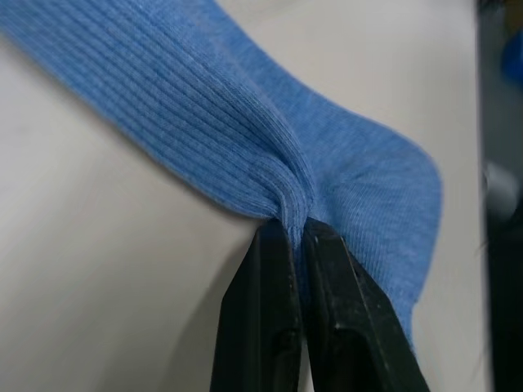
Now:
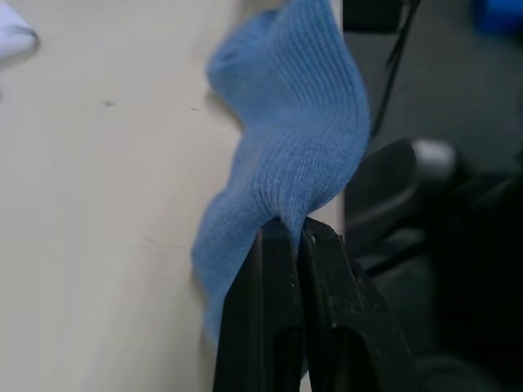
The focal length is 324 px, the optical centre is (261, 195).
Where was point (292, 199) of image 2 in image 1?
moved
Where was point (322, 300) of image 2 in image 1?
on the gripper
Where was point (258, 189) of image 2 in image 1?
moved
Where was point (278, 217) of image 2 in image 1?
on the gripper
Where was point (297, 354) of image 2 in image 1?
on the gripper
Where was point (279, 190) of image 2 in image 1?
moved
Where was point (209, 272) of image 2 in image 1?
hidden
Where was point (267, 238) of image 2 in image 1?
on the gripper
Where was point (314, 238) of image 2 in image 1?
on the gripper
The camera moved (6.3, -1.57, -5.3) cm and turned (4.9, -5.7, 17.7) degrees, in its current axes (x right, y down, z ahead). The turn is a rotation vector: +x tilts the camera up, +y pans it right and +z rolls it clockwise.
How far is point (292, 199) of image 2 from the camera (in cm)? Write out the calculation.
In image 1: it moved, so can't triangulate
Estimated depth ≈ 8.9 cm
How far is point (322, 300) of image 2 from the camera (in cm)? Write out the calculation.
In image 1: it moves with the camera, so can't triangulate
Estimated depth ≈ 6.1 cm
